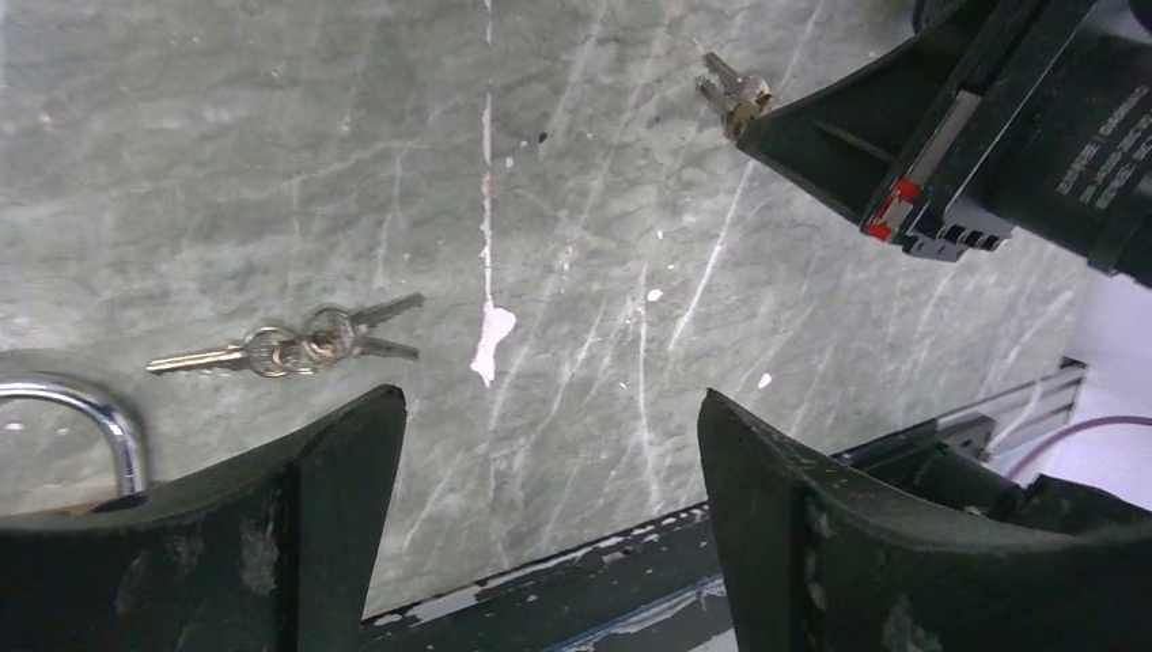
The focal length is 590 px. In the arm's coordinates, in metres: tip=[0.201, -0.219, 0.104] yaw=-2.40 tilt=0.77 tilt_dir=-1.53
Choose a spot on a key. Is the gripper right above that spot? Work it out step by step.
Key: pixel (265, 353)
Where the gripper would land: (429, 307)
Gap right in the picture ≈ -0.058 m
Gap up in the picture ≈ -0.009 m
Picture right, in the arm's axes = (cos(yaw), sin(yaw)) = (cos(-2.40), sin(-2.40)) = (-0.737, -0.675)
Picture up, in the arm's axes = (-sin(yaw), cos(yaw)) = (0.675, -0.737)
Move = gap right × picture right + gap up × picture up = -0.058 × (-0.737, -0.675) + (-0.009) × (0.675, -0.737) = (0.037, 0.046) m
New position = tip + move = (0.201, -0.219) + (0.037, 0.046) = (0.238, -0.173) m
Length of the move = √(0.037² + 0.046²) = 0.059 m
Lined up (within 0.02 m)? 0.059 ≥ 0.02, so no
